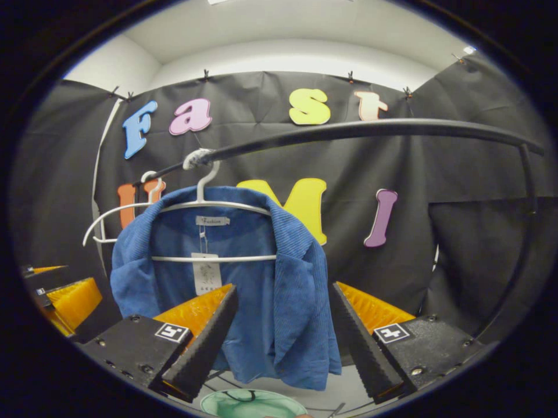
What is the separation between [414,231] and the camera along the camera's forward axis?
74.3cm

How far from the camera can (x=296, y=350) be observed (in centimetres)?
23.9

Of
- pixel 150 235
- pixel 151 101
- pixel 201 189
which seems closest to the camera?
pixel 150 235

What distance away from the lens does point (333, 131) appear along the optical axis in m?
0.145

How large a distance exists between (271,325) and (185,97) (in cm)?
105.9

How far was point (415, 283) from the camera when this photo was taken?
71.5 centimetres

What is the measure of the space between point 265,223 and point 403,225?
79.4 centimetres

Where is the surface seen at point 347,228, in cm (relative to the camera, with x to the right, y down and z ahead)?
(28.9, 9.2, 73.5)

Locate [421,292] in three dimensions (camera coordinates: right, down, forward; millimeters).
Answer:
(783, 517, 690)

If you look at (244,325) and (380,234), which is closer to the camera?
(244,325)

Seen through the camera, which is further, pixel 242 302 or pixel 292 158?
pixel 292 158

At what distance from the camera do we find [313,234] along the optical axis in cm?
71.7

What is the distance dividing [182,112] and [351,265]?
1122mm

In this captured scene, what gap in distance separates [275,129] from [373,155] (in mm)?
475

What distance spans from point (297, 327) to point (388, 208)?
74.4 cm

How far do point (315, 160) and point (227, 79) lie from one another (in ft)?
2.263

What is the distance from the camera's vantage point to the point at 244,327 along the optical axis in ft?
0.894

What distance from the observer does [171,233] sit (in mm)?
249

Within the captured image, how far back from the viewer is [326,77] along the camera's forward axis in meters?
0.800

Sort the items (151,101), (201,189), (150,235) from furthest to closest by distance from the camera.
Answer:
(151,101) > (201,189) > (150,235)

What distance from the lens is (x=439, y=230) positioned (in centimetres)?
64.8

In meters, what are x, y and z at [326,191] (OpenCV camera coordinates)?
(0.193, -0.083, 0.734)
